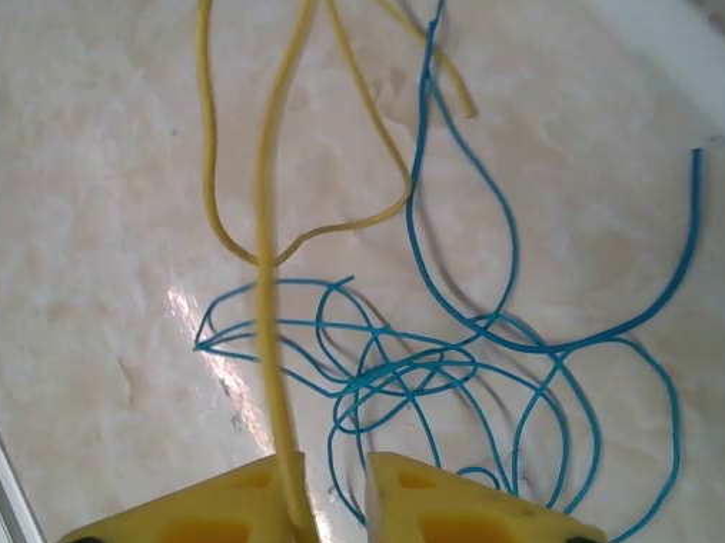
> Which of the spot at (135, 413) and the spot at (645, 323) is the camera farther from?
spot at (135, 413)
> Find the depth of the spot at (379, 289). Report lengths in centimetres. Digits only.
25.1
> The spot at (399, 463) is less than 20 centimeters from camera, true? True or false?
true
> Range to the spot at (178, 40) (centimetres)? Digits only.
29.9
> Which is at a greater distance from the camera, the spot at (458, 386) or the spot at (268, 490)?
spot at (458, 386)
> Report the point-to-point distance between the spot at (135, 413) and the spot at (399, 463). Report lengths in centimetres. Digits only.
22.5
